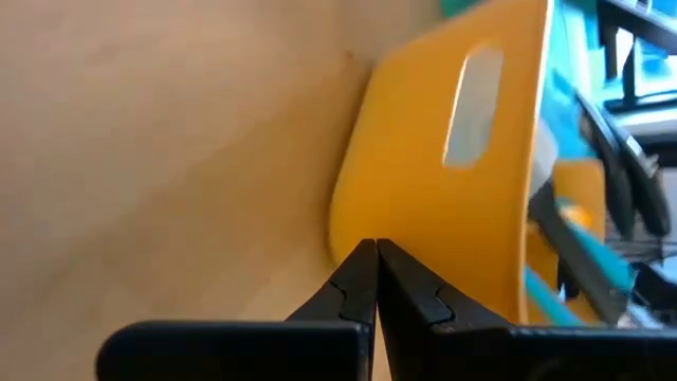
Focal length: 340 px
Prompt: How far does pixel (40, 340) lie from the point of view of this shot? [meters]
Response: ~0.080 meters.

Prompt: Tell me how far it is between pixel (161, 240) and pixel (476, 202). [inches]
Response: ~3.8 inches.

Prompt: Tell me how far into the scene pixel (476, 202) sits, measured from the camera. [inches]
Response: ~4.1 inches.

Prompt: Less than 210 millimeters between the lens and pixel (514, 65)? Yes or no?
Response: Yes.

